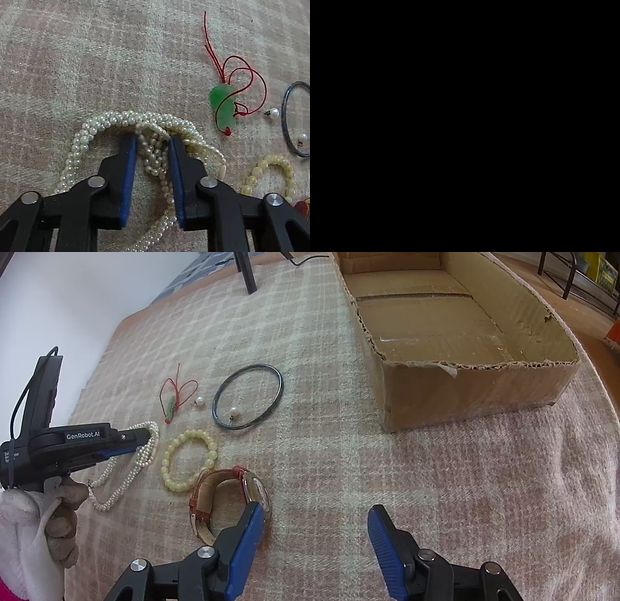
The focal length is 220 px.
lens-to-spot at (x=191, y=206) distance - 75 millimeters
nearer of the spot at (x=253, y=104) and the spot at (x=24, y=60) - The spot at (x=24, y=60)
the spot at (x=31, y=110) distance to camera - 105 millimeters
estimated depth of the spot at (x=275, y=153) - 151 millimeters
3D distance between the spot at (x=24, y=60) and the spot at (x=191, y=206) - 114 millimeters
